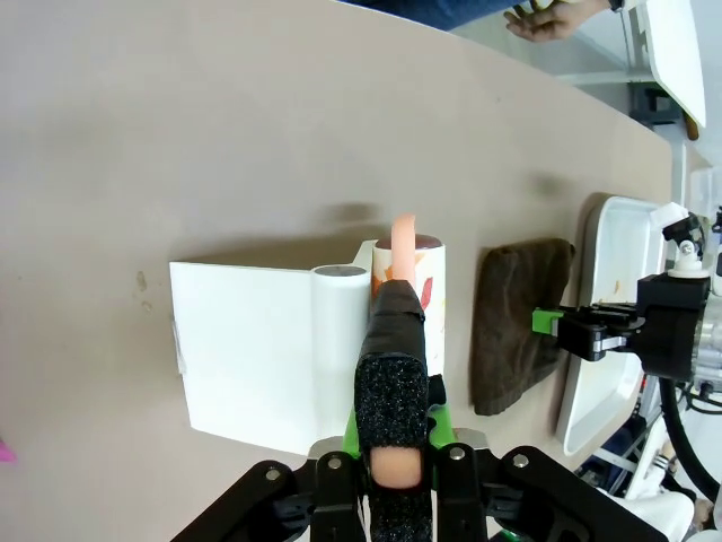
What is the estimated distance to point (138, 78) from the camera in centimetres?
17.4

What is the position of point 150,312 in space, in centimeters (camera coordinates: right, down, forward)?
(-11.5, 1.9, 20.4)

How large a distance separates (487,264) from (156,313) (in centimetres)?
25.8

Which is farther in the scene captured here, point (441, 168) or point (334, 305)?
point (441, 168)

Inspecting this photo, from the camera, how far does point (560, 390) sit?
0.484 metres

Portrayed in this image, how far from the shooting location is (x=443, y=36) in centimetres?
27.6

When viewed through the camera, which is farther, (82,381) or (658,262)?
(658,262)

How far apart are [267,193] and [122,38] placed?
0.124 metres

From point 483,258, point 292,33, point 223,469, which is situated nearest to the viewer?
point 292,33

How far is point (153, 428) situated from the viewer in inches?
8.42

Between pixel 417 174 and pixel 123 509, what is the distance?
312 mm

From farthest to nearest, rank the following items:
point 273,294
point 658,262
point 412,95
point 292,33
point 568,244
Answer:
point 658,262, point 568,244, point 412,95, point 292,33, point 273,294

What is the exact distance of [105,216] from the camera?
181 mm

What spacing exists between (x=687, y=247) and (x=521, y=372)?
0.203 m

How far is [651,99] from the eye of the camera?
2714 millimetres

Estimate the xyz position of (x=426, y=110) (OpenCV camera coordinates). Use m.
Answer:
(0.048, -0.122, 0.280)

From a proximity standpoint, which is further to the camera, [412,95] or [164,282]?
[412,95]

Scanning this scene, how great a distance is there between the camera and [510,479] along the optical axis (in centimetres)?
8.7

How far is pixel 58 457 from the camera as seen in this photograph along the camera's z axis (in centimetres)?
18.0

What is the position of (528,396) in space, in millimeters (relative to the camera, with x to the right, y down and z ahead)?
(196, 140, 439)

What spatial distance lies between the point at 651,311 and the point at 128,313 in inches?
14.89

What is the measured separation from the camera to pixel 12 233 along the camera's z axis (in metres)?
0.153

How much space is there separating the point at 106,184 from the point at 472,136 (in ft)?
0.870
